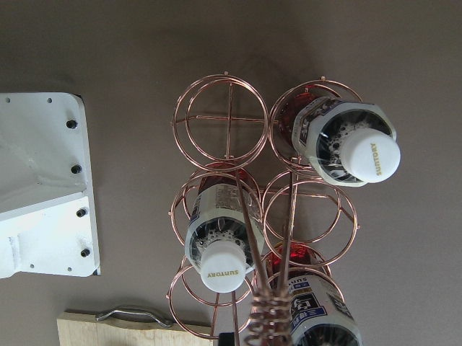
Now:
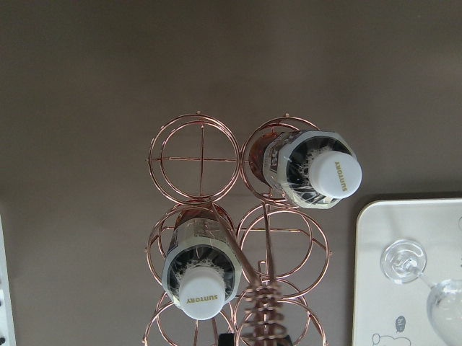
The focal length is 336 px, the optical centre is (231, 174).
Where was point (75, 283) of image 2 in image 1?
[165, 198]
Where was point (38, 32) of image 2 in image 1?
out of view
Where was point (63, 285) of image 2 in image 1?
[151, 200]
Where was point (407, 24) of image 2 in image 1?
out of view
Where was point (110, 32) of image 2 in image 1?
out of view
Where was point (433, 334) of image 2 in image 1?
out of view
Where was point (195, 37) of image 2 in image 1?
out of view
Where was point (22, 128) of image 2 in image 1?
[110, 10]
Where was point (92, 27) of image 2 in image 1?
out of view
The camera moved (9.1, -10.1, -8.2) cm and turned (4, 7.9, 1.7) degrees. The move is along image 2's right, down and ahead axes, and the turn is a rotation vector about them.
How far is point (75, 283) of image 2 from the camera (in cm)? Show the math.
Match in image 1: (165, 198)
Lens distortion: small
Without the rotation = (165, 198) rotated by (-4, -7.9, -1.7) degrees = (116, 226)
Parallax in y = 226 - 283 = -57 px
Pixels from centre = 226 - 174 = 52 px
Depth = (focal length · move down - pixels from centre · move ahead) / parallax = (336 · (-10.1) - 52 · (-8.2)) / (-57) = (-3393.6 - (-426.4)) / (-57) = -2967.2 / (-57) = 52.1 cm
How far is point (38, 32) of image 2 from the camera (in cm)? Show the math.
Match in image 1: out of view, so can't triangulate
Depth by eye ≈ 45.4 cm
